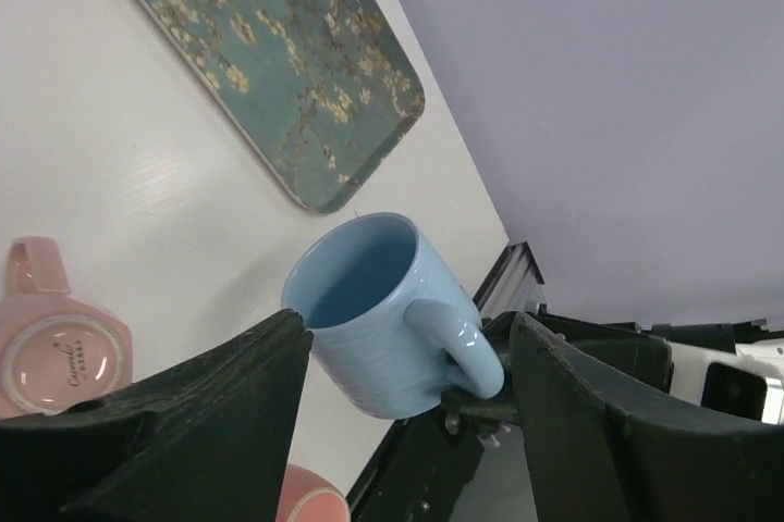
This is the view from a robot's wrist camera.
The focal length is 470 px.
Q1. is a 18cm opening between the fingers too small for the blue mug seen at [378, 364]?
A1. No.

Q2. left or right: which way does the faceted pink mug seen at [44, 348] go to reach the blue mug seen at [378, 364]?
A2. right

